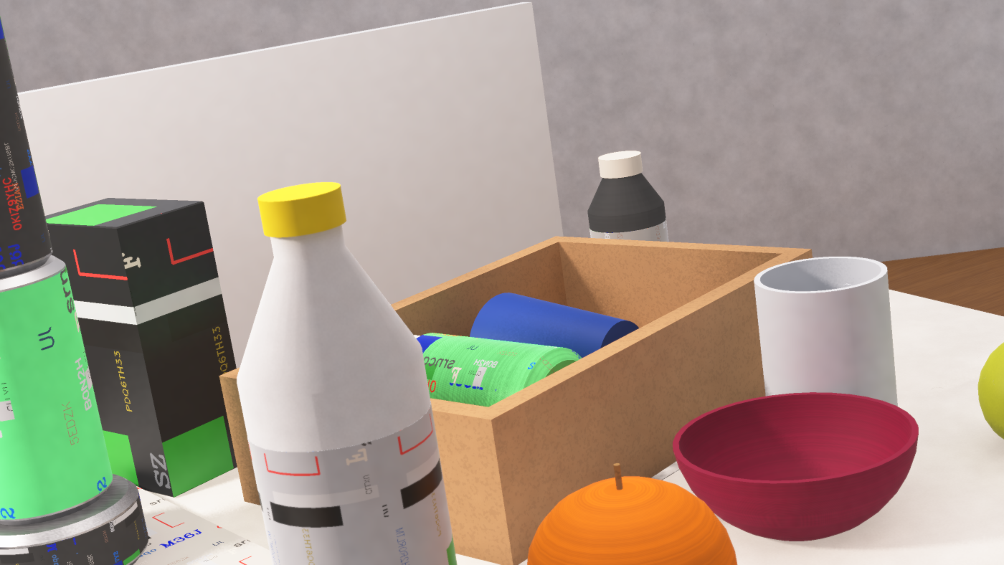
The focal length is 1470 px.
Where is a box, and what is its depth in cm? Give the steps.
Position in the image: (151, 336)
Edges: (121, 199), (179, 494)
Apparent span = √((179 - 121)² + (494 - 199)²) = 301 px
True span ≈ 17.9 cm
Distance from the camera = focal length · true span / apparent span = 1470 · 17.9 / 301 = 87.4 cm
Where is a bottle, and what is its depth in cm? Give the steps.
Position in the image: (338, 403)
Edges: (239, 397), (424, 366)
Apparent span = √((424 - 239)² + (397 - 366)²) = 188 px
True span ≈ 6.7 cm
Distance from the camera = focal length · true span / apparent span = 1470 · 6.7 / 188 = 52.4 cm
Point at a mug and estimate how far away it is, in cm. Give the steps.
Position in the image: (827, 328)
Edges: (760, 339), (891, 329)
Apparent span = √((891 - 760)² + (339 - 329)²) = 131 px
True span ≈ 6.6 cm
Distance from the camera = focal length · true span / apparent span = 1470 · 6.6 / 131 = 74.1 cm
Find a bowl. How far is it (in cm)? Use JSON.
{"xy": [794, 453], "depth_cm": 74.0}
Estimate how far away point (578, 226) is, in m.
3.372
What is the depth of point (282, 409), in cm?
51.4
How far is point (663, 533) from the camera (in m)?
0.549
